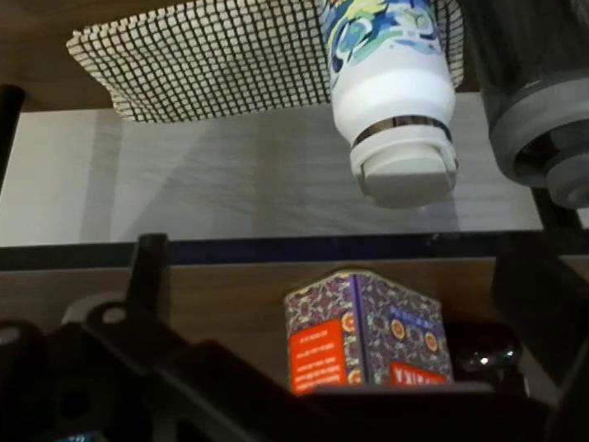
How far does the camera sit from the spot at 133,164? Answer in inches.
Answer:
It's about 31.6 inches away.
How far does the camera sit from the spot at 0,49? Answer in inches.
Answer:
It's about 23.2 inches away.
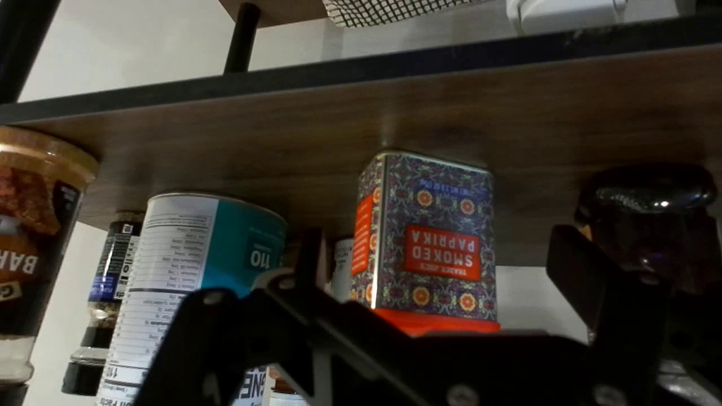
How far does the camera sit from the spot at 675,105? Answer in inches.
Answer:
It's about 5.9 inches away.
How far does the camera sit from the spot at 254,93? Answer in inches.
Answer:
It's about 6.5 inches away.
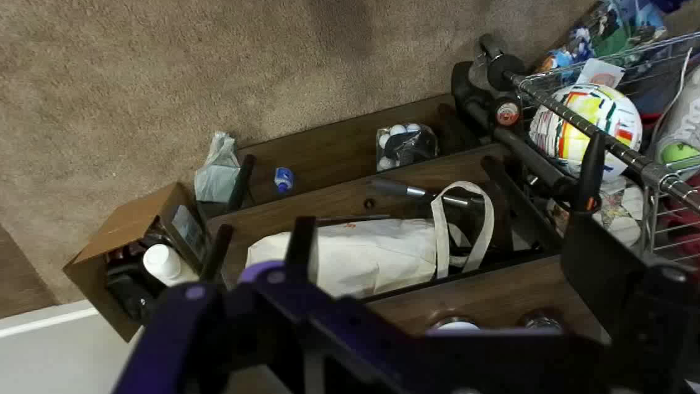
How far does the camera sit from the spot at 265,1? Answer in inches.
Answer:
It's about 39.9 inches away.
How far does the camera sit from the spot at 360,5? Answer in inches.
Answer:
It's about 40.9 inches away.
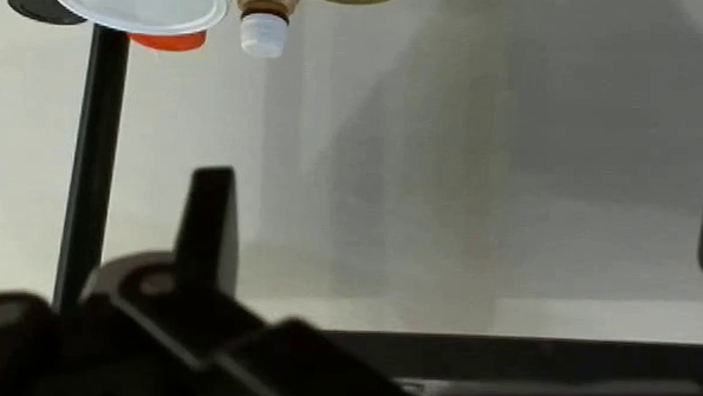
How far does the camera sit from the spot at 454,345? Answer in inches.
Answer:
It's about 9.5 inches away.
How far does the camera sit from the spot at 425,258? Answer in inches.
Answer:
It's about 26.0 inches away.
